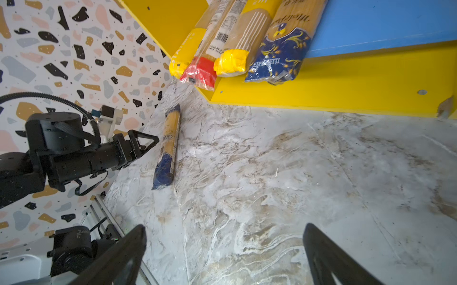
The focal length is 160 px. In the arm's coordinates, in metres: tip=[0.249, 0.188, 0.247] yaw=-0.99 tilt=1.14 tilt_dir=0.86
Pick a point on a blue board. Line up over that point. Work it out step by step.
Blue board: pixel (360, 25)
Where the gripper would land: (296, 246)
Gap right in the image ≈ 0.162 m
Gap up in the image ≈ 0.223 m
Image right, in the arm's axes = (cos(yaw), sin(yaw)) = (cos(-0.99), sin(-0.99)) = (0.549, -0.836)
Image up, in the arm's axes = (-sin(yaw), cos(yaw)) = (0.836, 0.549)
Move = gap right × image right + gap up × image up = 0.162 × (0.549, -0.836) + 0.223 × (0.836, 0.549) = (0.275, -0.013) m
Goal = tip + move = (0.249, 0.188) + (0.275, -0.013) = (0.524, 0.175) m
Length of the move = √(0.275² + (-0.013)²) = 0.275 m
Already lined up (within 0.02 m)? 0.275 ≥ 0.02, so no
